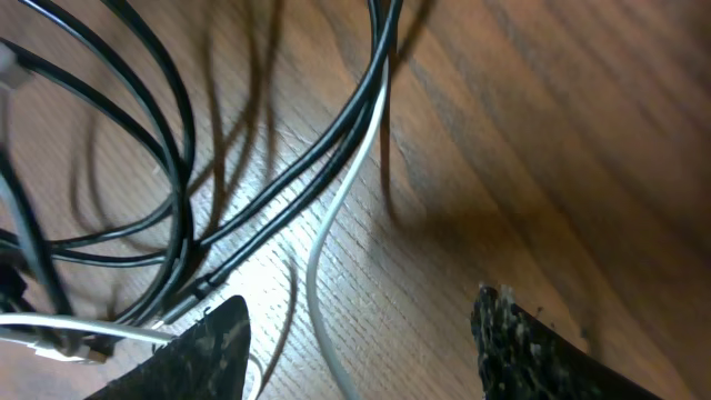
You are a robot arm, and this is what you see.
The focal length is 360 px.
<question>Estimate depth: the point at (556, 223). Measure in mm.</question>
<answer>118 millimeters</answer>
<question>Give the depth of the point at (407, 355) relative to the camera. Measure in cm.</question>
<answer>13.7 centimeters</answer>
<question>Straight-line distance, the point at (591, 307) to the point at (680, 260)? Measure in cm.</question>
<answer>2.9 centimeters</answer>
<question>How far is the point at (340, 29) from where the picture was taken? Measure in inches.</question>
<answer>5.0 inches</answer>
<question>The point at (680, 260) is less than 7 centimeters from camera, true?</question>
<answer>nope</answer>
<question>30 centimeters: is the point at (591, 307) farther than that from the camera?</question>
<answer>nope</answer>
